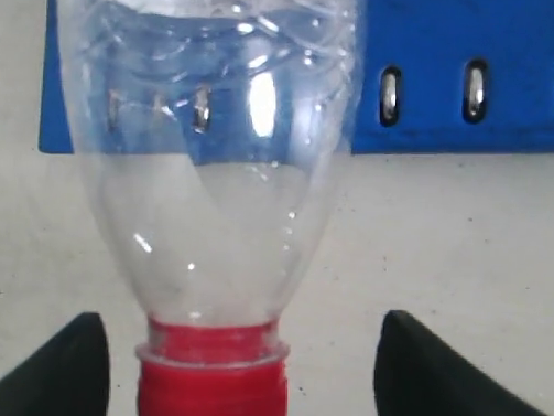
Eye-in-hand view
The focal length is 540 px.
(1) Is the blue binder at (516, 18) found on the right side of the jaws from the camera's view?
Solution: yep
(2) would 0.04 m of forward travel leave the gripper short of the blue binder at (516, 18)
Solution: nope
